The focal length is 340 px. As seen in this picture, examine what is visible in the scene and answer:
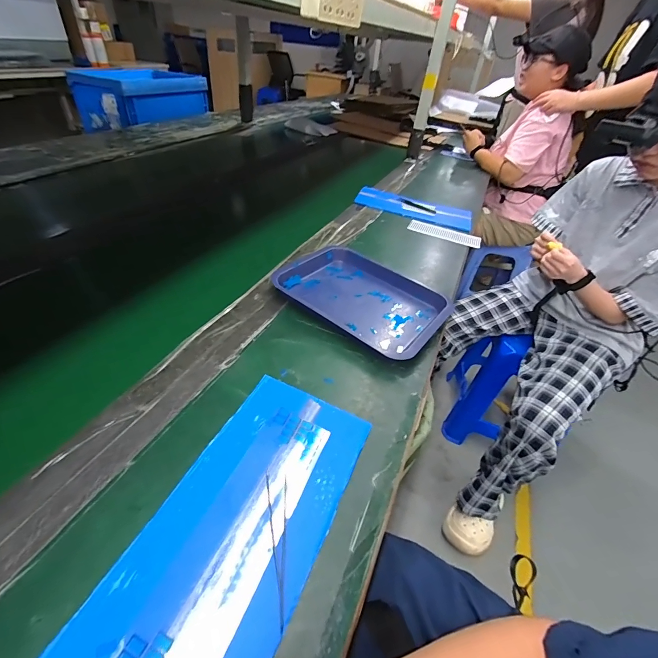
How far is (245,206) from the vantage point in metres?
1.993

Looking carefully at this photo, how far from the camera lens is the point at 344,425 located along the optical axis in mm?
425

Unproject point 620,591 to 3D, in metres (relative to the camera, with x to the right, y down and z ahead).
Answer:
(0.873, 0.787, 1.080)

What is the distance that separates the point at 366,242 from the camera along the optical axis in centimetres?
84.9

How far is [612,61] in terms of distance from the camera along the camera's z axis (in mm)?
1322

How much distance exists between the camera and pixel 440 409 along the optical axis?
1.407 m

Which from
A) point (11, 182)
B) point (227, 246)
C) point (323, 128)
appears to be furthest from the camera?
point (227, 246)

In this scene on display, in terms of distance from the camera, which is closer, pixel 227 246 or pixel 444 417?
pixel 444 417

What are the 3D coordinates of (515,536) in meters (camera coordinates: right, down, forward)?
(0.564, 0.629, 1.080)

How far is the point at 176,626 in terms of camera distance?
0.276 m

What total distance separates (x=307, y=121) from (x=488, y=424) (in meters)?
1.603

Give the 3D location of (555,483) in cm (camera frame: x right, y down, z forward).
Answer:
(83.1, 56.7, 130.6)

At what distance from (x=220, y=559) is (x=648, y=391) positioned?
191.6 cm

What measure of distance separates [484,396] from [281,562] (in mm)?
1086

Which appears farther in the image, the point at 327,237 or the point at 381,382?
the point at 327,237

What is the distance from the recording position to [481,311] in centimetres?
106.4

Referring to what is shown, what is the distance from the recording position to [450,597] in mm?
371

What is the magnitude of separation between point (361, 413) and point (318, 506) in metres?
0.135

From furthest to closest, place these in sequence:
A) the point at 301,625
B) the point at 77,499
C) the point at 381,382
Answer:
the point at 381,382
the point at 77,499
the point at 301,625

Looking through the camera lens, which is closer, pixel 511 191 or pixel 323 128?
pixel 511 191

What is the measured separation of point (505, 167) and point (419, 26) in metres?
0.630

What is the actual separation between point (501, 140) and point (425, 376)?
1.421m

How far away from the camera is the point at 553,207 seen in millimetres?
1028
